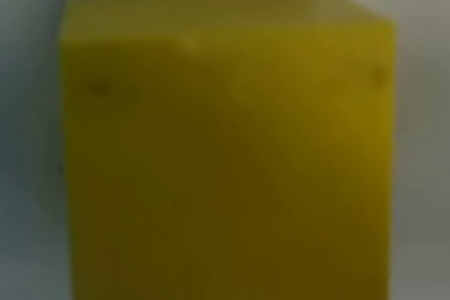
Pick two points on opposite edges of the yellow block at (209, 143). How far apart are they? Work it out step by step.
Real size ≈ 4.1 cm
Edge pixels: (64, 153), (392, 132)
Apparent size = √((392 − 64)² + (153 − 132)²) = 329 px
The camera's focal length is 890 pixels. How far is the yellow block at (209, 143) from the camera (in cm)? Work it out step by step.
Depth = focal length × real size ÷ apparent size = 890 × 4.1 ÷ 329 = 11.1 cm
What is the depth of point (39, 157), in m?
0.150
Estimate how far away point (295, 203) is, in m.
0.113
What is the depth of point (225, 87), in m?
0.110
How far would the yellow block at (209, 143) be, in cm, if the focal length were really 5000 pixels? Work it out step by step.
Depth = focal length × real size ÷ apparent size = 5000 × 4.1 ÷ 329 = 62.3 cm
